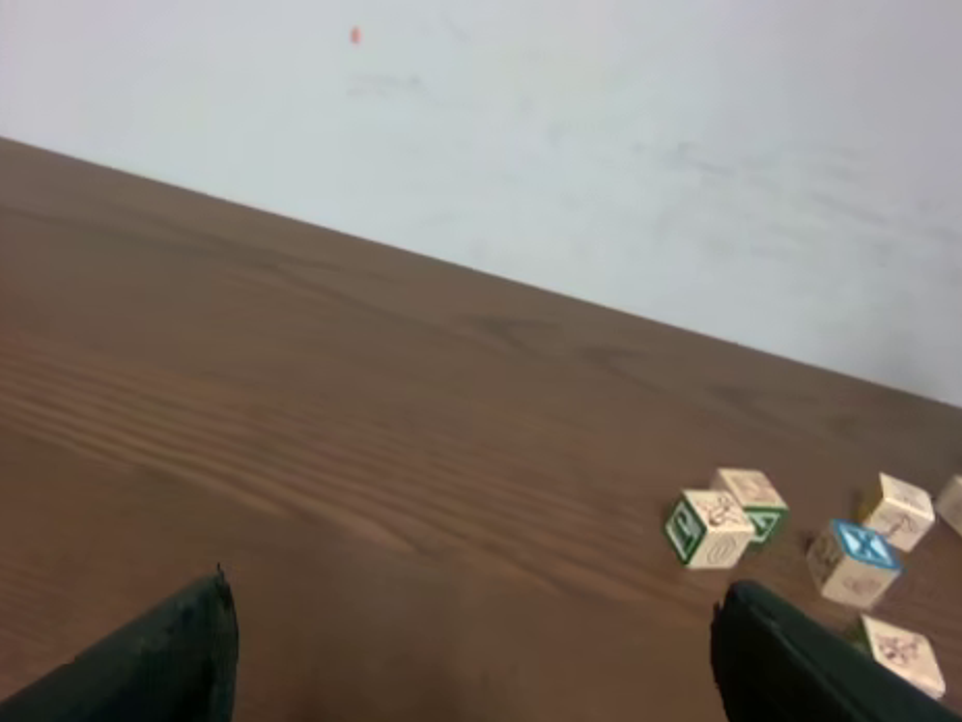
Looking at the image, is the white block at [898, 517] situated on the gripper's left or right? right
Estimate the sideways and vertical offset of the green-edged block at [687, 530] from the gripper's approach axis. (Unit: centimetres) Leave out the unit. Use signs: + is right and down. [10.9, 15.5]
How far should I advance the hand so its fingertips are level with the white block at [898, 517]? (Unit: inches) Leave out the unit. 9.8
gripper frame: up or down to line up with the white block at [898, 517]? down
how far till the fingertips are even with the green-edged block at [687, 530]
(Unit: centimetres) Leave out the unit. 20.9
